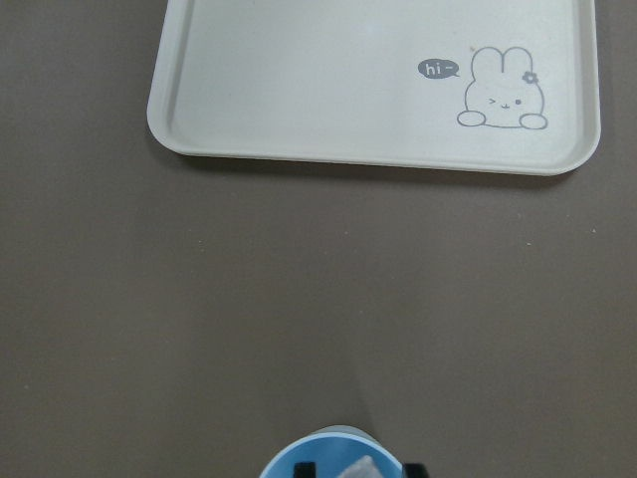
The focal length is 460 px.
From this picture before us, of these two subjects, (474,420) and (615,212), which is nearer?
(474,420)

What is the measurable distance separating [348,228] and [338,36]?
147 millimetres

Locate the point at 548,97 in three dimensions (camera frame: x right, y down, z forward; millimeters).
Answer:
(158, -97, 316)

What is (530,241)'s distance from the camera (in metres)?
0.30

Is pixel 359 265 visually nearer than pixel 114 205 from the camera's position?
Yes

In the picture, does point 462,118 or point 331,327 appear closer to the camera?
point 331,327

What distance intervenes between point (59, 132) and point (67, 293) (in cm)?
12.1

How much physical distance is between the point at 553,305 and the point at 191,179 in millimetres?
253

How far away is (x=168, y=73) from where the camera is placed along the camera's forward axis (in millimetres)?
341

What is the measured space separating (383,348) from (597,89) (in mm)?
225

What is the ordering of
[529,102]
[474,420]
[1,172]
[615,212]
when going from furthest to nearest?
[1,172]
[529,102]
[615,212]
[474,420]

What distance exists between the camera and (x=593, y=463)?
265 mm

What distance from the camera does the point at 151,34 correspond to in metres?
0.35

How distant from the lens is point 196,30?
13.85 inches

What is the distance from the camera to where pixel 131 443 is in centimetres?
28.7

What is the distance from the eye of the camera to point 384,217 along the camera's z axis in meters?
0.31

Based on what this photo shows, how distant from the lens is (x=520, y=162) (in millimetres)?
307

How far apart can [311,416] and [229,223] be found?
0.14 m

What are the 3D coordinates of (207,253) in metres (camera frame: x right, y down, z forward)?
(-0.076, 0.011, 0.312)

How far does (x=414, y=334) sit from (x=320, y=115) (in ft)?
0.54

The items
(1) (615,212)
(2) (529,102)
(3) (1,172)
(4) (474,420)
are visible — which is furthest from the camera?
(3) (1,172)

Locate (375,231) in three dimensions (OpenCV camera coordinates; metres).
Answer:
(0.037, -0.004, 0.306)

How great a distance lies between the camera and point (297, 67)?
337mm
